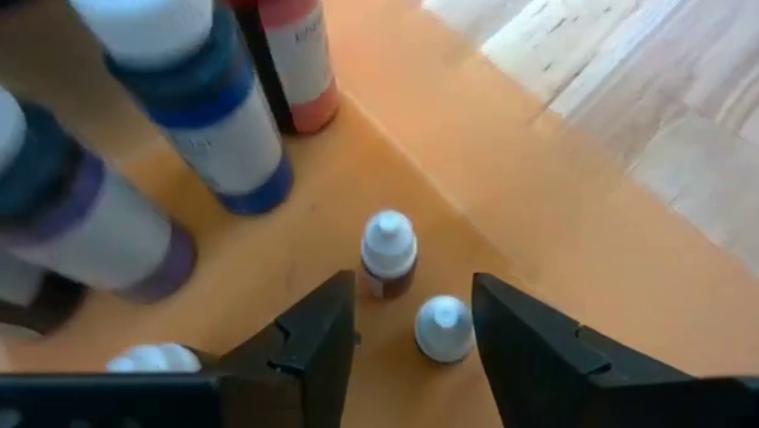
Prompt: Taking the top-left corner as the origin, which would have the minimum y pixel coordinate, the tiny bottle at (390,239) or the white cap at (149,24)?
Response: the white cap

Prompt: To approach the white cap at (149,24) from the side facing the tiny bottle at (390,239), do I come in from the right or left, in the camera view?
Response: right

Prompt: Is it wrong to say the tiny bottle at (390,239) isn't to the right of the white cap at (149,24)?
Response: yes

